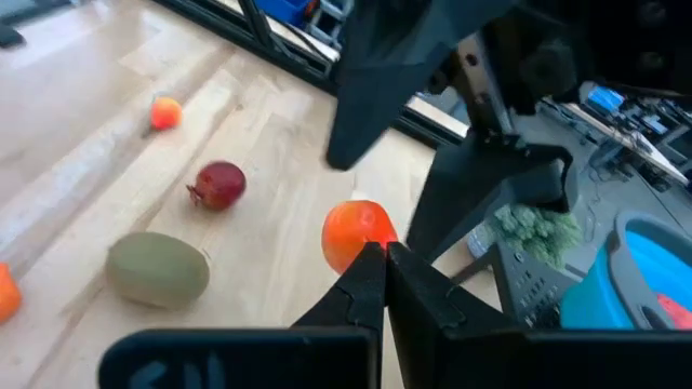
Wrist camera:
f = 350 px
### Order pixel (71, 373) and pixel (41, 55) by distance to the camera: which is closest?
pixel (71, 373)

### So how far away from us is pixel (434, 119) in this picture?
72.6cm

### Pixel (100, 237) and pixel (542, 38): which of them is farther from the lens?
pixel (100, 237)

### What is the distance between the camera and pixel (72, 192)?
29.2cm

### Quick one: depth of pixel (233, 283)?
30.9cm

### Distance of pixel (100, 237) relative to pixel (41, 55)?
24.1cm

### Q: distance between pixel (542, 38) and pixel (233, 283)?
28.5cm

